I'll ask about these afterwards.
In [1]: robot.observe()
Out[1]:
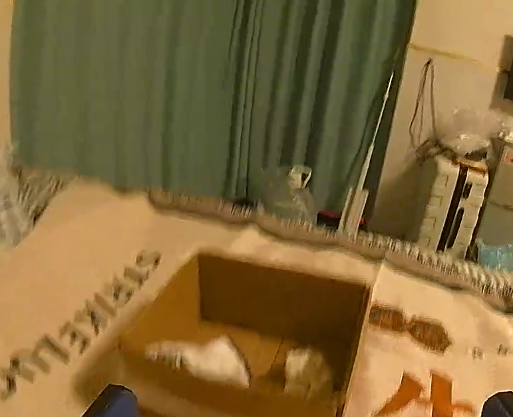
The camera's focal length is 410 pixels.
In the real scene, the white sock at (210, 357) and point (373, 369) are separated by 8.2 inches, point to point.
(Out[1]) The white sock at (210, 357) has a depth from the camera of 15.9 inches.
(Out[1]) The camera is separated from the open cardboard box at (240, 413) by 13.1 inches.
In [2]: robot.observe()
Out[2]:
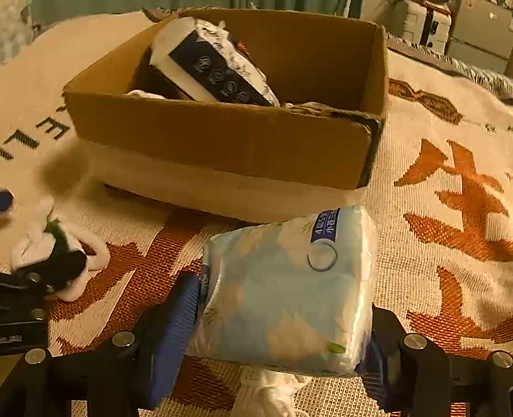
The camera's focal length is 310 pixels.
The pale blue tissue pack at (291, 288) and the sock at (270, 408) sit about 3.0 inches from each other.
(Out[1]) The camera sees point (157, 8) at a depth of 57.4 inches.
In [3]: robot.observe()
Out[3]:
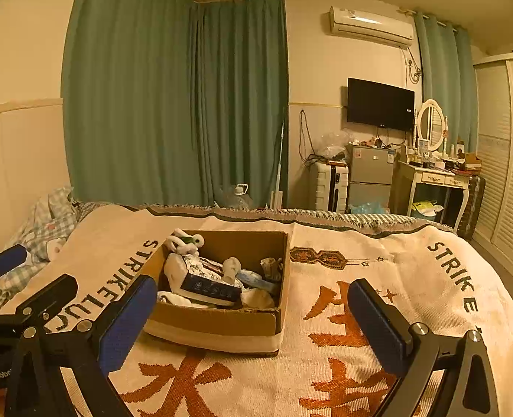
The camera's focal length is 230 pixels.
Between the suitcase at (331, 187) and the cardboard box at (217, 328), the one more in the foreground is the cardboard box.
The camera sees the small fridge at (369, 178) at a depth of 67.6 inches.
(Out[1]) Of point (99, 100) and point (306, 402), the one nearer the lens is point (306, 402).
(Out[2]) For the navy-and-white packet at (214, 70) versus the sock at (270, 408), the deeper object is the navy-and-white packet.
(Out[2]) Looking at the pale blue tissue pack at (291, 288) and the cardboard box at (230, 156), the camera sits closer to the pale blue tissue pack.
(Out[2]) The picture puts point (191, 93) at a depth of 9.1 inches.
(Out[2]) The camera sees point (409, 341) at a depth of 2.9 inches.
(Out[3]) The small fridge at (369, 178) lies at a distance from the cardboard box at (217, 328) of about 71.0 inches.
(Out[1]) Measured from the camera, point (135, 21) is 53.8 inches away.
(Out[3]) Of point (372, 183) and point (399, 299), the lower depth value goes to point (399, 299).
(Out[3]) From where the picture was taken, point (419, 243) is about 18.3 inches away.
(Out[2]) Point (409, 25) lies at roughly 50.7 inches from the camera.
